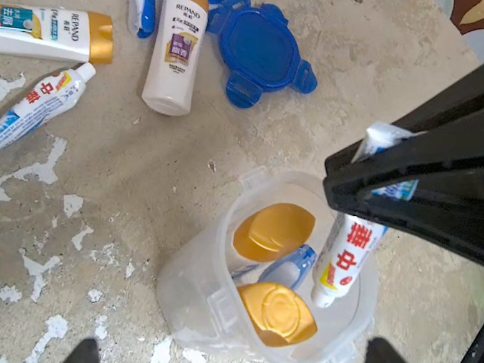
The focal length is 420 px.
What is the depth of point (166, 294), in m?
0.27
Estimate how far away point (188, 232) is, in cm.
31.7
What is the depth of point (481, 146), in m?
0.13
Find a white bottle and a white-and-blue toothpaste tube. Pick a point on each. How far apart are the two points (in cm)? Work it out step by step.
White bottle: at (184, 4), depth ≈ 37.1 cm
White-and-blue toothpaste tube: at (56, 93), depth ≈ 30.6 cm
Offset in the image plane ≈ 11.6 cm
Depth offset = 37.1 - 30.6 = 6.5 cm
Straight-line distance = √(offset in the image plane² + depth offset²) = √(11.6² + 6.5²) = 13.3 cm
